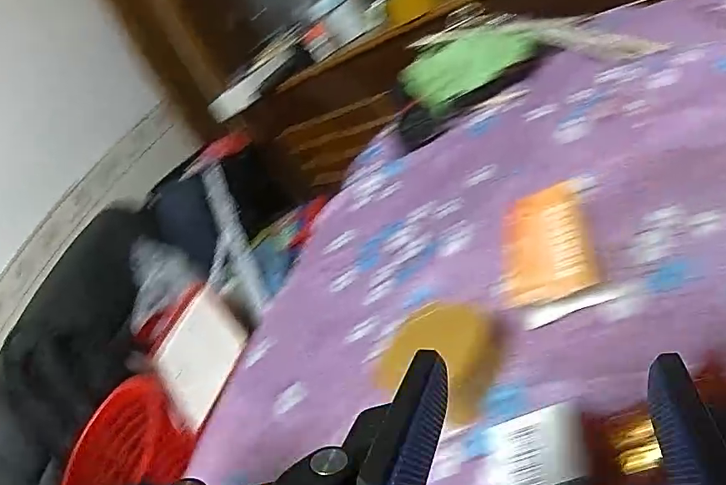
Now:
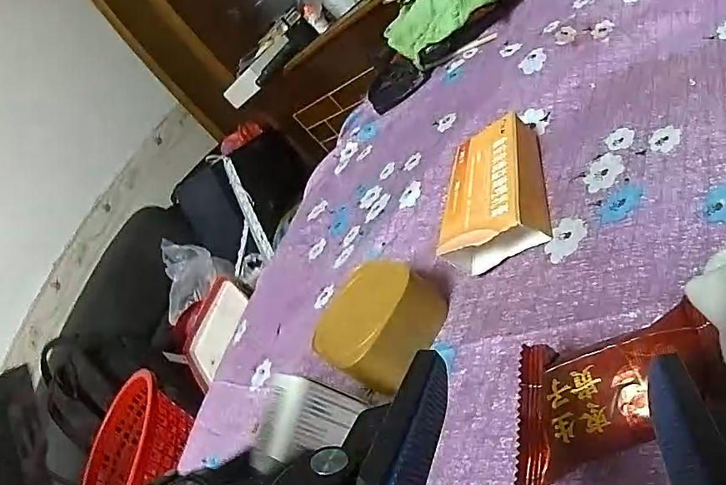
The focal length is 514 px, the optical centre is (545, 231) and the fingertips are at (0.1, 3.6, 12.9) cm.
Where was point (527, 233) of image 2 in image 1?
[587, 293]
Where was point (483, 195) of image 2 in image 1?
[548, 255]
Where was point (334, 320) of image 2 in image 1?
[396, 356]
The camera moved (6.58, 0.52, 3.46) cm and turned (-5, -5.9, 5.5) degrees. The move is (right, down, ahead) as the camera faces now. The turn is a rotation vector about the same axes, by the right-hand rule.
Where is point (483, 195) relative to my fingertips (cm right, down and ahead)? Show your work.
Match in image 1: (548, 255)
Lens distortion: small
Corrected for the turn = (548, 255) rotated by (5, 5.9, -5.5) degrees = (601, 207)
Shift in x = 601 - 483 = 118 px
Pixels from centre = 601 - 545 = 56 px
Depth = (focal length · move right - pixels from centre · move ahead) / shift = (514 · 6.58 - 56 · 3.46) / 118 = (3382.12 - 193.76) / 118 = 3188.36 / 118 = 27.0 cm
Right of the camera = (x - centre x) · depth / focal length = (483 - 545) · 27.0 / 514 = -3.3 cm
Down from the camera = (y - centre y) · depth / focal length = (195 - 231) · 27.0 / 514 = -1.9 cm
From the fingertips = (right, down, depth) - fingertips = (-3.3, -1.9, 27.0) - (0.1, 3.6, 12.9) = (-3.4, -5.5, 14.1) cm
Is that point where the fingertips would close? no
